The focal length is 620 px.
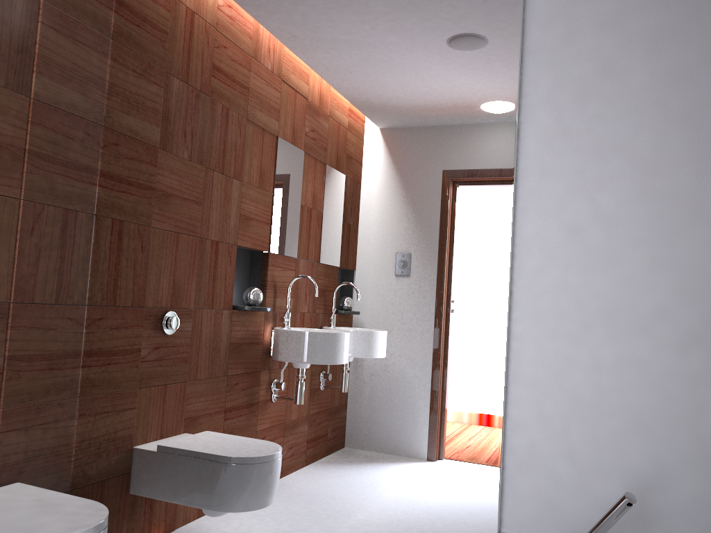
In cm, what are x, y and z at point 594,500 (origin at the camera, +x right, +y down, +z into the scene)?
(59, 58, 152)

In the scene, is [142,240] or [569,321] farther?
[142,240]

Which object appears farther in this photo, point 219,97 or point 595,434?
point 219,97

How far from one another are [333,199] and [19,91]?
3.33ft

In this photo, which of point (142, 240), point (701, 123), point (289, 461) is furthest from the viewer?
point (142, 240)

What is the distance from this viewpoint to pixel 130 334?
206 cm

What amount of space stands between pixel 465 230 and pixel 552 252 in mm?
233

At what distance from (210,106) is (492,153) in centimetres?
95

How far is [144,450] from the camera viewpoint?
2.00 metres

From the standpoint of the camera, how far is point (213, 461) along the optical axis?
190cm

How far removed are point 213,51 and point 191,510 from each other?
4.84 ft

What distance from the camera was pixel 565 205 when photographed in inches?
63.0

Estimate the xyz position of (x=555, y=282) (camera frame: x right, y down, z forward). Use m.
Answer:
(0.52, 0.04, 1.59)

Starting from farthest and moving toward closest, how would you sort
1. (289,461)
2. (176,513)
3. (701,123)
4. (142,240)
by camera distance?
(142,240) → (176,513) → (289,461) → (701,123)

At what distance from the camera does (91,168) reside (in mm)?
2139

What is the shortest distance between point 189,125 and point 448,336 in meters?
1.11

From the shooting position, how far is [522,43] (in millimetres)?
1679

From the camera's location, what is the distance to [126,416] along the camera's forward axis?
2.04 metres

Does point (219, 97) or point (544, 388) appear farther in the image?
point (219, 97)

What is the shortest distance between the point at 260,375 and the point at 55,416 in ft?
2.43

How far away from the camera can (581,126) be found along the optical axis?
160 cm

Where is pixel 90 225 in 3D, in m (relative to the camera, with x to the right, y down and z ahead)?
(-0.92, -0.14, 2.14)

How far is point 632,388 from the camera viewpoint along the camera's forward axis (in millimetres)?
1507
